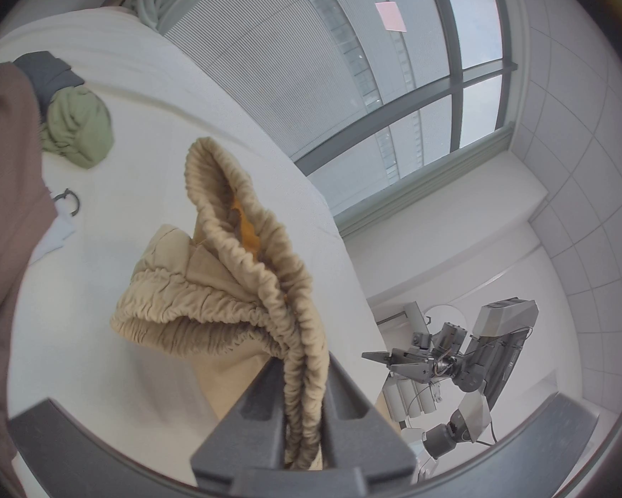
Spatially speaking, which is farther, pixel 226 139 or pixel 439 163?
pixel 439 163

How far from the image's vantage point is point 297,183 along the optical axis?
1.010 metres

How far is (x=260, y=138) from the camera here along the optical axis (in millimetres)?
787

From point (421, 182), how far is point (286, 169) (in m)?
1.547

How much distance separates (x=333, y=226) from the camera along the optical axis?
1.345m

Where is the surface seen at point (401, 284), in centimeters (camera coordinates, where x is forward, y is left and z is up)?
(193.1, -101.0, -39.0)

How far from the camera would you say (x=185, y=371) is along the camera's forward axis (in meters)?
0.146

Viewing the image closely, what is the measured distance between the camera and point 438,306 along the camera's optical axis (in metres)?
2.143

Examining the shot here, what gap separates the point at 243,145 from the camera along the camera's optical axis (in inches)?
22.00

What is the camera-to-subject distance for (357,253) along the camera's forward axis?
84.90 inches

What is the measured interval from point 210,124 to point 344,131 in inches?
46.88

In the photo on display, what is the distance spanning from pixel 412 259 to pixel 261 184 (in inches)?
73.18

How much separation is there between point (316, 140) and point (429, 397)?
3008 mm

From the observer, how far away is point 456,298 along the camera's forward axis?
2.048 meters

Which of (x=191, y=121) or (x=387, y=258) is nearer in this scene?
(x=191, y=121)

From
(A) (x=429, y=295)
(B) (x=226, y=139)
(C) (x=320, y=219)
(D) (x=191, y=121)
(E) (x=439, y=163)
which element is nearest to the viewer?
(D) (x=191, y=121)

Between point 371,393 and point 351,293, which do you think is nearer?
point 371,393

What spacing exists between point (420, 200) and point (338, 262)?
165.1 cm

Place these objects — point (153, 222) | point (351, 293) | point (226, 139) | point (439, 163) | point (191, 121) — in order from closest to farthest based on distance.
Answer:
point (153, 222) → point (191, 121) → point (226, 139) → point (351, 293) → point (439, 163)

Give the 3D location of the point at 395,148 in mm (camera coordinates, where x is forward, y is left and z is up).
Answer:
(1490, -784, 915)

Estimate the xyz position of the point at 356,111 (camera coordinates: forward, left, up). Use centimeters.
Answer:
(120.0, -36.2, 105.1)

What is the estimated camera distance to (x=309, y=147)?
4.555 feet
